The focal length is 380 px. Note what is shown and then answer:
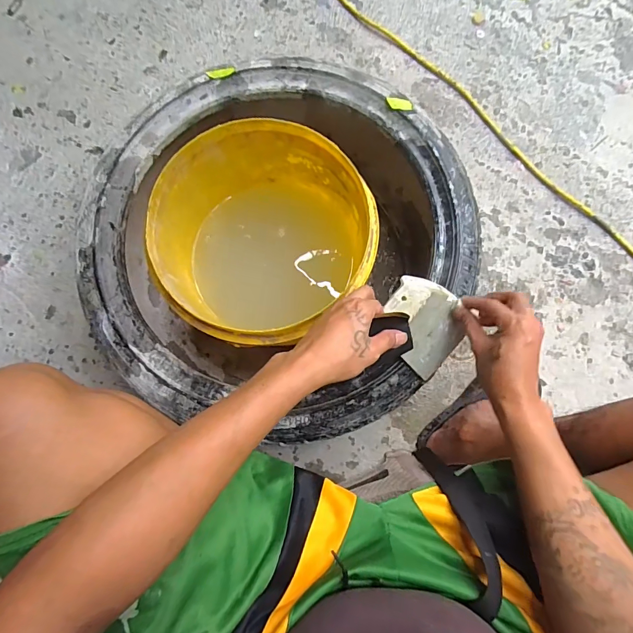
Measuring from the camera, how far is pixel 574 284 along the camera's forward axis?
76.9 cm

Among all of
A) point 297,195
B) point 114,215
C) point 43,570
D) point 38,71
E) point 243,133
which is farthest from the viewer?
point 38,71

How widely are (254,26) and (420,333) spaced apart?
33.27 inches

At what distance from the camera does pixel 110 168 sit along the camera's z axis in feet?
1.858

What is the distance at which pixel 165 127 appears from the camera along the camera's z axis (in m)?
0.586

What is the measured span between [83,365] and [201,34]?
2.586 feet

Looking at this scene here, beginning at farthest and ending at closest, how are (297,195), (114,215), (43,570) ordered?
(297,195) > (114,215) > (43,570)

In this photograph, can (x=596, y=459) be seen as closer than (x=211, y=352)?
Yes

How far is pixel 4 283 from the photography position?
0.811 meters

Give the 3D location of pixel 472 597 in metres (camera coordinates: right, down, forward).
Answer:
(0.139, 0.250, 0.339)

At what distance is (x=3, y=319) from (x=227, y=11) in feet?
2.792

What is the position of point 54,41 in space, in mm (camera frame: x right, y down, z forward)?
(-611, -642, 889)

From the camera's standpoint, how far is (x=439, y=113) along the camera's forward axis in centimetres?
84.3

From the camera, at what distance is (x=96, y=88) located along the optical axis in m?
0.864

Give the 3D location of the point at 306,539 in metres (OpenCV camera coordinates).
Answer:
(-0.010, 0.234, 0.400)

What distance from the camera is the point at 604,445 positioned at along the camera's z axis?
16.76 inches

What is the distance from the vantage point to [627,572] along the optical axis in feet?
0.977

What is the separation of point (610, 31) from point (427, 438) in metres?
1.014

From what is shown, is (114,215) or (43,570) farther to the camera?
(114,215)

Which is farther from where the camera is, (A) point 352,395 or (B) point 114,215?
(B) point 114,215

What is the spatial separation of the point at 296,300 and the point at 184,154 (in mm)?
356

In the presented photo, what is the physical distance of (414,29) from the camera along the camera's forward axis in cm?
88.4

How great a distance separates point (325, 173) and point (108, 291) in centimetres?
35.3
